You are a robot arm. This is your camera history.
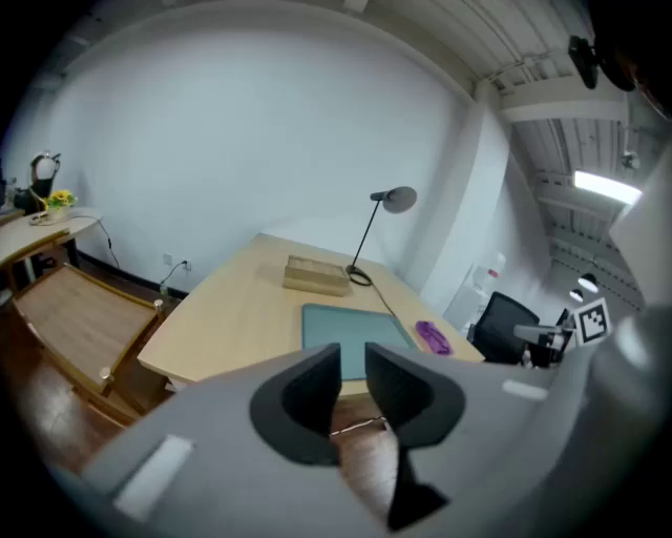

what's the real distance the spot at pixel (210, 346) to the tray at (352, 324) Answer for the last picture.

~13.6 inches

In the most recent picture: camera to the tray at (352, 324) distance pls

~17.2 inches

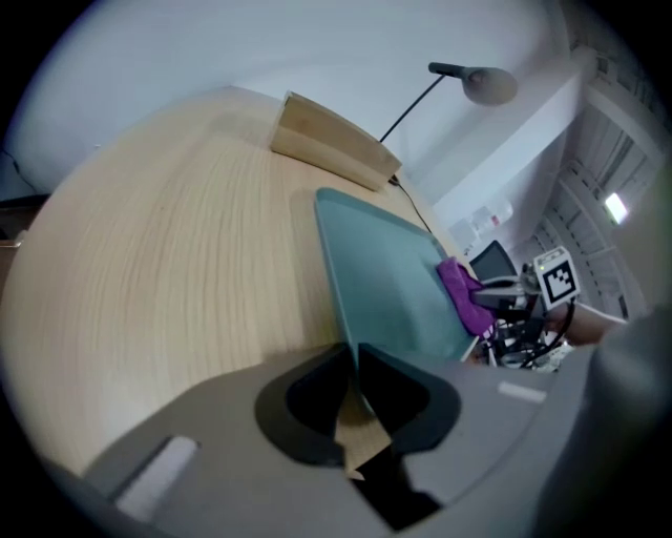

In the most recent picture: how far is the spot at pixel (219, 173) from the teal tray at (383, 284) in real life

~8.2 inches

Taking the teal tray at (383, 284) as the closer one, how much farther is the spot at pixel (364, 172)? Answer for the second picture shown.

~3.9 inches

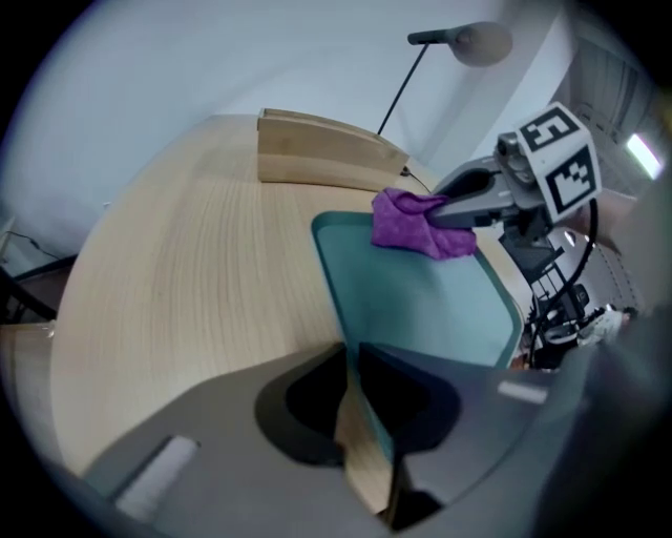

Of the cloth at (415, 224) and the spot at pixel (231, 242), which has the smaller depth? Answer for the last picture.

The spot at pixel (231, 242)

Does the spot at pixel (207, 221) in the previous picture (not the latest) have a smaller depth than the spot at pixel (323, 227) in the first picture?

Yes

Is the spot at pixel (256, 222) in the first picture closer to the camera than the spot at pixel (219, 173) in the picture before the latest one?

No

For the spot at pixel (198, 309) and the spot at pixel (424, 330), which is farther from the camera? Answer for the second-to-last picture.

The spot at pixel (424, 330)

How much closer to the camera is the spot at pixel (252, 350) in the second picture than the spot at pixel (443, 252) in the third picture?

4.1 inches

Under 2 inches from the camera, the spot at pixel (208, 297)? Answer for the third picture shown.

No

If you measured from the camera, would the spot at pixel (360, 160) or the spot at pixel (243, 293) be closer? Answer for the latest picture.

The spot at pixel (243, 293)

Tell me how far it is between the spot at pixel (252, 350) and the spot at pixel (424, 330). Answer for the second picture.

~6.9 inches

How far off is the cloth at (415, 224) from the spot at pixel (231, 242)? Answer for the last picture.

~7.6 inches

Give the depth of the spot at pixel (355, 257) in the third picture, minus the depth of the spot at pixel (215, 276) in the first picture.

-9.7 inches

